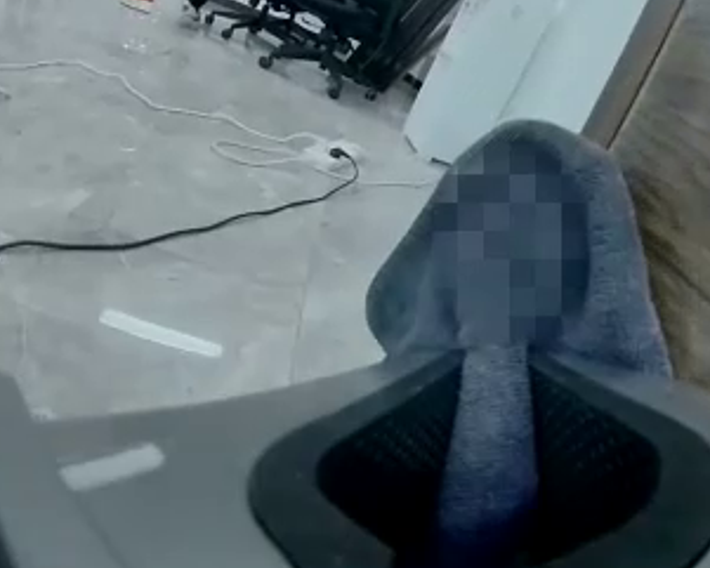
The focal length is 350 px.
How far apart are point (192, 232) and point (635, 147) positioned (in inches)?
25.69

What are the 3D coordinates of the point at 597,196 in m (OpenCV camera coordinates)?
(0.069, -0.023, 0.084)

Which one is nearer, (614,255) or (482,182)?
(614,255)

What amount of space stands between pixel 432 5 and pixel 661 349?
2.31 meters

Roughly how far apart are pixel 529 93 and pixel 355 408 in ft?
4.38

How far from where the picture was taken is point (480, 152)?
109mm

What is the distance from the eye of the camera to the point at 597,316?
0.285 feet

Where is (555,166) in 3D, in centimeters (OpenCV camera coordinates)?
(6.0, -3.5, 9.3)

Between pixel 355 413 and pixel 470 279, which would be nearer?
pixel 355 413

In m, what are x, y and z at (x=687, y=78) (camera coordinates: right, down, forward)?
(0.085, -0.052, 0.054)

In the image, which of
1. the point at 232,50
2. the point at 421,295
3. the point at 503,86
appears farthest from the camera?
the point at 232,50

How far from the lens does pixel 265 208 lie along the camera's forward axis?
2.421 ft

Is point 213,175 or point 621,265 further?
point 213,175

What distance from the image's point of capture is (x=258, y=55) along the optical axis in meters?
1.74

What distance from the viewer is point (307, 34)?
7.438 ft

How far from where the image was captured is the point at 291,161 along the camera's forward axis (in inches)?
36.59

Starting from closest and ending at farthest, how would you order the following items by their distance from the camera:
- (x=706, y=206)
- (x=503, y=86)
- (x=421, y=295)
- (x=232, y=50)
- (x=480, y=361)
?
(x=706, y=206) → (x=480, y=361) → (x=421, y=295) → (x=503, y=86) → (x=232, y=50)

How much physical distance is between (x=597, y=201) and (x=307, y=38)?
9.201 feet

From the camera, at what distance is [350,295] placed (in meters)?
0.62

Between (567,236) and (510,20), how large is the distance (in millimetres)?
1324

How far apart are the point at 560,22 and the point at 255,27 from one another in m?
1.84

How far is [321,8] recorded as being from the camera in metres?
1.37

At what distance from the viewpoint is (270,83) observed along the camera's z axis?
1412 millimetres
